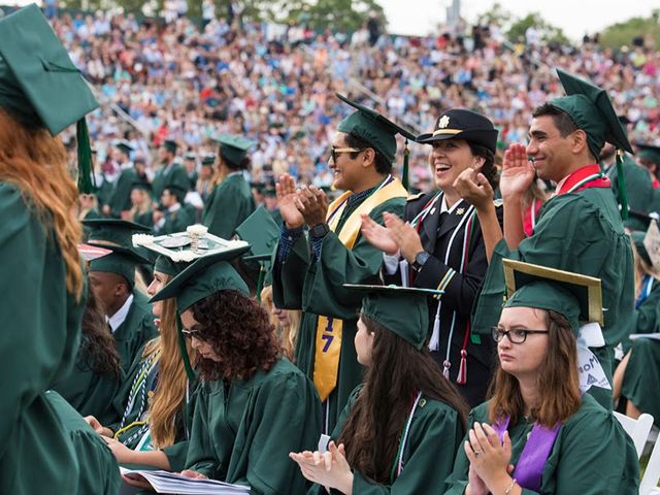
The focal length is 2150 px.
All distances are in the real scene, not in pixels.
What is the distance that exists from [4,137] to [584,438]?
3166mm

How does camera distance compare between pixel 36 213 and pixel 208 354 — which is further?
pixel 208 354

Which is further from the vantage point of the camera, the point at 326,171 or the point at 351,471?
the point at 326,171

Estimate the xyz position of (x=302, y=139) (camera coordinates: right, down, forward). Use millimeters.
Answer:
(-713, -2813, 56156)

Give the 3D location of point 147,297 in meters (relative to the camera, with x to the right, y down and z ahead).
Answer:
(-1.12, 0.31, 13.23)

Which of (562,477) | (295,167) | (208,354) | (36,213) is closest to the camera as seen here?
(36,213)

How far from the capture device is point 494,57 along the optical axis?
74.7 meters

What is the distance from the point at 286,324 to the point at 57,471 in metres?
7.64

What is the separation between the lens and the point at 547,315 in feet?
25.9

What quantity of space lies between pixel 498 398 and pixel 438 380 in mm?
855

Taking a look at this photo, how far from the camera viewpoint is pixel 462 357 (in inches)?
409

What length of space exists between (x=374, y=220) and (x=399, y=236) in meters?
1.07

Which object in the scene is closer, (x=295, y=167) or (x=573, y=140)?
(x=573, y=140)

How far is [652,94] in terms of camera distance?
71.8 metres

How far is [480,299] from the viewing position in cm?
961

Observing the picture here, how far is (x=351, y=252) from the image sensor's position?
423 inches

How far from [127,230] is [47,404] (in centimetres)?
842

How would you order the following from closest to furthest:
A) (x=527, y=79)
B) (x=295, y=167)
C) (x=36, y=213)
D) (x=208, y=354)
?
(x=36, y=213)
(x=208, y=354)
(x=295, y=167)
(x=527, y=79)

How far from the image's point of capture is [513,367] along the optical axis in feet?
25.5

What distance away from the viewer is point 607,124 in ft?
33.0

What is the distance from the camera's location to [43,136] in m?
5.00

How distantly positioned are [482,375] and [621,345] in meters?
5.82

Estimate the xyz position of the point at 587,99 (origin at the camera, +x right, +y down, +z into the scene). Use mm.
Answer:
(1198, -689, 10016)
